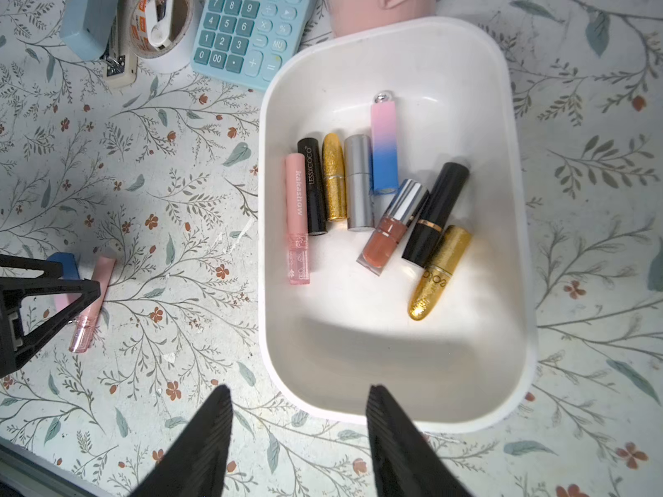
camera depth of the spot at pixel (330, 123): 0.26 meters
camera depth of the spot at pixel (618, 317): 0.22 meters
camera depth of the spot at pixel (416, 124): 0.25 meters
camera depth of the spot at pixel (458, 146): 0.24 meters
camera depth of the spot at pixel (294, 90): 0.23 meters
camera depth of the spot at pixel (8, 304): 0.18 meters
